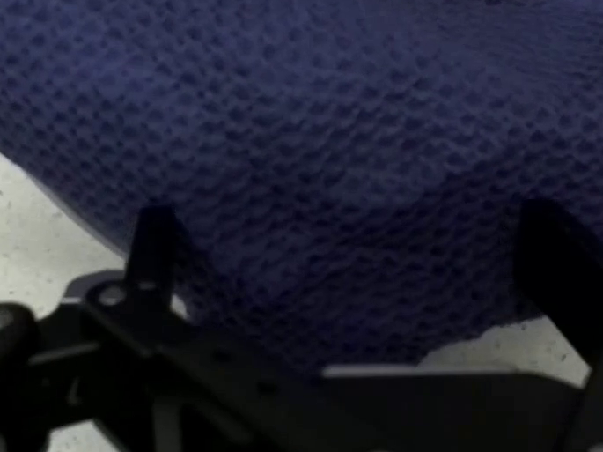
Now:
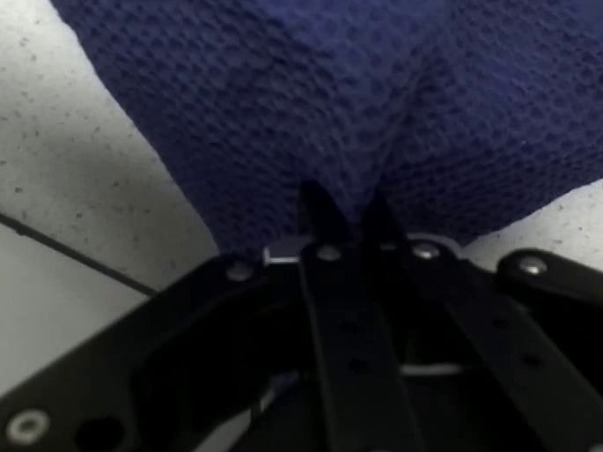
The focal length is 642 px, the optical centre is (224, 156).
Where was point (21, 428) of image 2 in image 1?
on the gripper
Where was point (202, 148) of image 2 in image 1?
moved
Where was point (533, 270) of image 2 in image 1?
on the gripper
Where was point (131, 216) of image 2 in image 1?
out of view
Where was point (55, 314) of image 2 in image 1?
out of view
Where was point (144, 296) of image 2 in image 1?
out of view
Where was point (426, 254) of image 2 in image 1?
on the gripper
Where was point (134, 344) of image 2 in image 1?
on the gripper
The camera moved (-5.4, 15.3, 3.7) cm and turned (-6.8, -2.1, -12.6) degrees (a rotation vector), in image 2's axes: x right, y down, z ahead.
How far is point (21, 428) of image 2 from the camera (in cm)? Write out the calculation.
Same point in image 1: it moves with the camera, so can't triangulate
Depth ≈ 8.3 cm
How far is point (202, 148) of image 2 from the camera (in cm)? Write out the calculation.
Same point in image 1: it moved, so can't triangulate
Depth ≈ 16.1 cm
